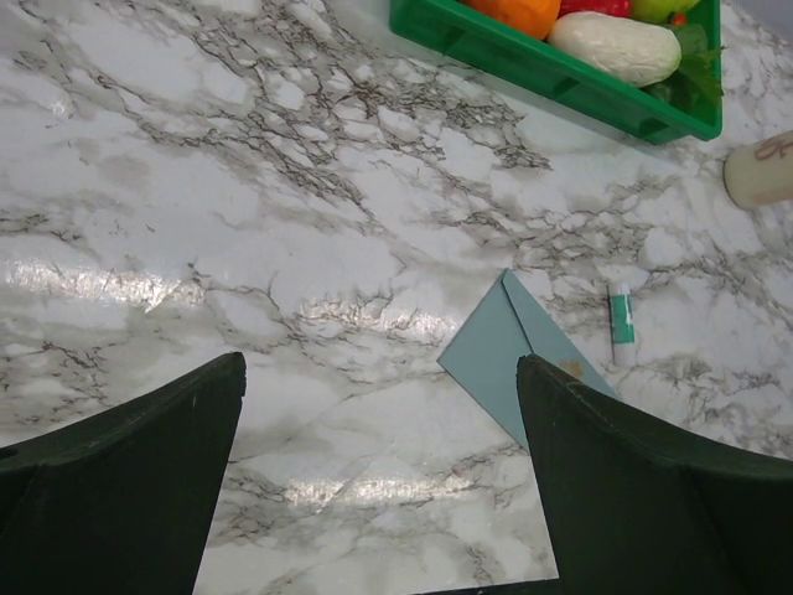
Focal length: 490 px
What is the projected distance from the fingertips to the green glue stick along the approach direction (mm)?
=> Roughly 197 millimetres.
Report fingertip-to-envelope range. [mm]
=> I estimate 297 millimetres.
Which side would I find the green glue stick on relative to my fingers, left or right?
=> I'd say right.
